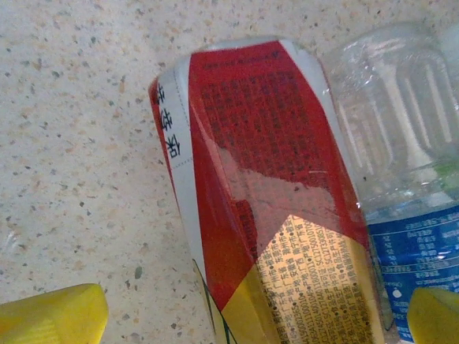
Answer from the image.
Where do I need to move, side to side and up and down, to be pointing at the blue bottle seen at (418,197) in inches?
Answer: right: 2.3 inches, up: 0.7 inches
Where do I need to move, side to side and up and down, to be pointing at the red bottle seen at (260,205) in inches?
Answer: right: 0.0 inches, up: 1.1 inches
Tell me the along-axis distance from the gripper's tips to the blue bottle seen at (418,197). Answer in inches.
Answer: 1.3 inches
